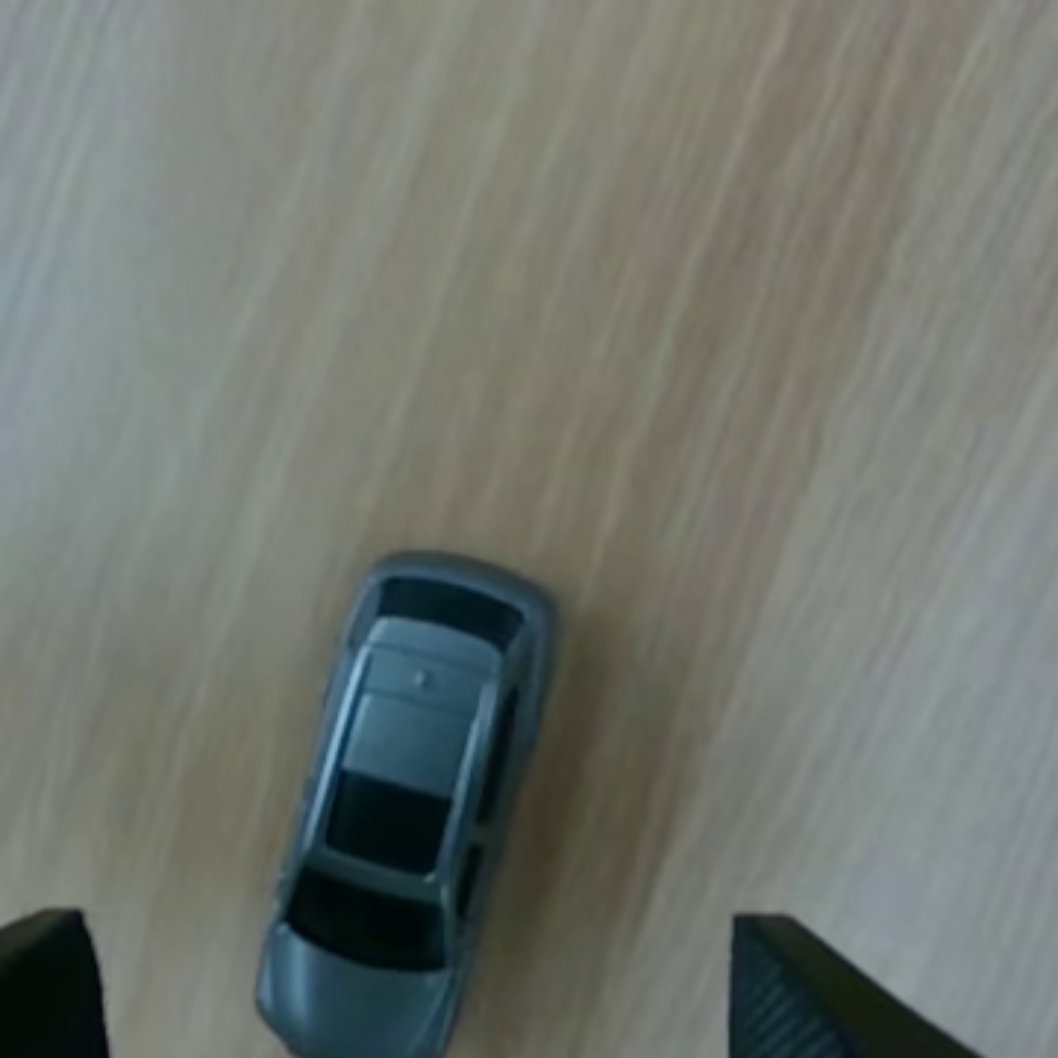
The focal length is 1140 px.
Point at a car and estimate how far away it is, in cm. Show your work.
Location: (398, 815)
Edges: (307, 789), (505, 845)
Apparent size = sqrt((505 - 307)^2 + (845 - 789)^2) = 206 px
Actual size: about 2.6 cm
Depth = focal length * actual size / apparent size = 1140 * 2.6 / 206 = 14.4 cm
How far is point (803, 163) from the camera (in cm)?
14.8
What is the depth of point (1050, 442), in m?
0.152
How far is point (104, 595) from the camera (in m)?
0.154
